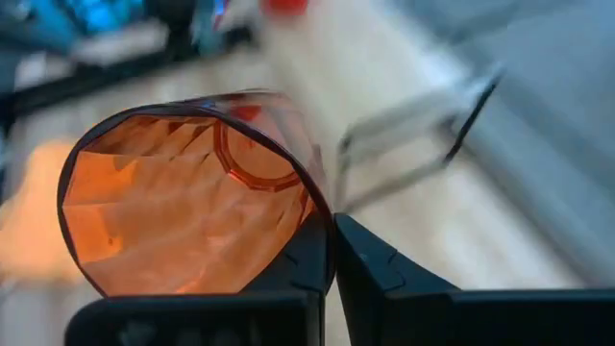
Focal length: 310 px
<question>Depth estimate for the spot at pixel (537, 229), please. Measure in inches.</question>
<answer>Looks like 17.3in.</answer>
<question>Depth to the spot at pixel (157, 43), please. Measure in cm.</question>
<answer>It's roughly 67.8cm from the lens.</answer>
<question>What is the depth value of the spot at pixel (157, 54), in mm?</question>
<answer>658mm.</answer>
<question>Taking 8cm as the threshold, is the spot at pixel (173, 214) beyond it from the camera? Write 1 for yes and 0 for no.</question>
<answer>1</answer>
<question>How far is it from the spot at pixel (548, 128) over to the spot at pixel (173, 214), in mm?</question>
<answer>I get 1925mm.</answer>
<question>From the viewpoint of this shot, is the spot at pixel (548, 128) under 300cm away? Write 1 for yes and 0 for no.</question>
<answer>1</answer>
